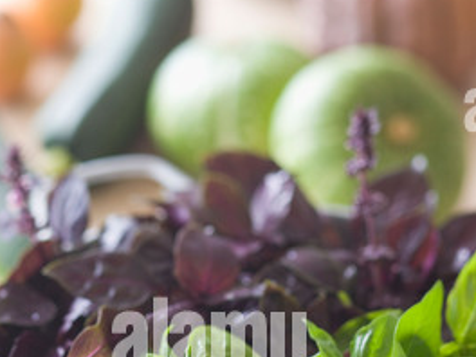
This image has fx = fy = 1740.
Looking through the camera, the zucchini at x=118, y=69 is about 50.7 in away.
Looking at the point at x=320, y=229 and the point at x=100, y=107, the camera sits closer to the point at x=320, y=229.
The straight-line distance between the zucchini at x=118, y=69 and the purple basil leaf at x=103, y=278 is 18.3 in.
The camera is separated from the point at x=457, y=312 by 32.4 in.
